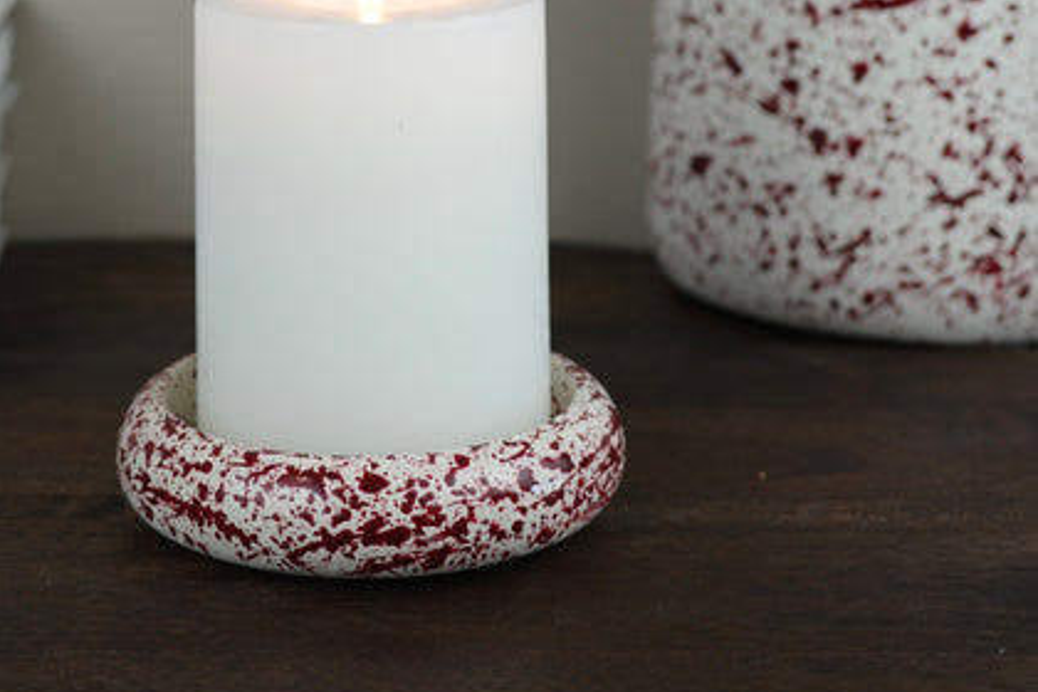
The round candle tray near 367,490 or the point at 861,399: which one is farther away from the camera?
The point at 861,399, by depth.
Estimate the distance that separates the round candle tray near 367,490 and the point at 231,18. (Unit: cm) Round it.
About 14 cm apart.
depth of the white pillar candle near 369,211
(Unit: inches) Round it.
I'd say 30 in.
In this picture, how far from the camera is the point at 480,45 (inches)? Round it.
I'd say 30 in.
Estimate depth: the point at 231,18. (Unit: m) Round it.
It's roughly 0.76 m from the lens.
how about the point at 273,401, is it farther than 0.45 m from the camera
yes
